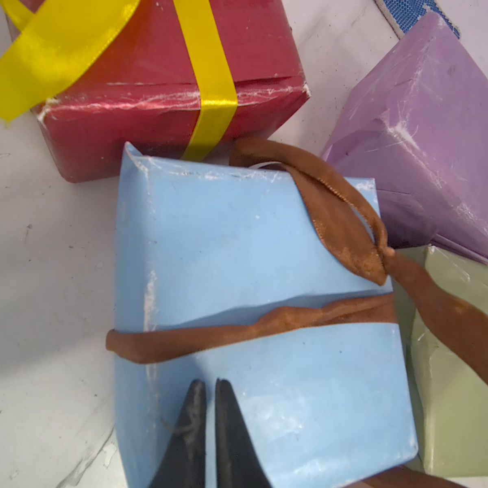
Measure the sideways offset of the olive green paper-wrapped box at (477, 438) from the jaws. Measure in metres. right: 0.163
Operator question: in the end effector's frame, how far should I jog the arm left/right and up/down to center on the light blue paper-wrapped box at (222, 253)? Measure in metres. right: 0.003 and up: 0.034
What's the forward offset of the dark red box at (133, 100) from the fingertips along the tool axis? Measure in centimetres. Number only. 6.1
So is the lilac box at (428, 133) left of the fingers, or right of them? right
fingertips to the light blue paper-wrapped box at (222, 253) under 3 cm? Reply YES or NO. NO
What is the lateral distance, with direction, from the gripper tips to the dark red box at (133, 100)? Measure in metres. left: 0.033
